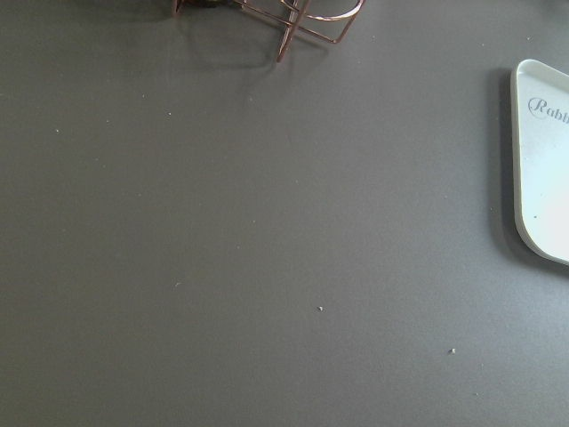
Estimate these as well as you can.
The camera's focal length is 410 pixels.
Input: Less than 40 centimeters between the lens and point x=355, y=269?
Output: Yes
Input: Depth to point x=476, y=36, please. Use centimeters.
Output: 44.0 centimeters
Input: Which one is closer to the lens, point x=339, y=100 or point x=388, y=362, in this image?
Output: Point x=388, y=362
Input: Please compute the straight-line distance between point x=360, y=310 and point x=339, y=100. Use centimeters.
Output: 17.6 centimeters
Input: Guess how far point x=126, y=57 is from the lens. Use centimeters.
Output: 30.2 centimeters
Input: Please report the distance between the lens and point x=138, y=177. Use centimeters.
Output: 27.9 centimeters
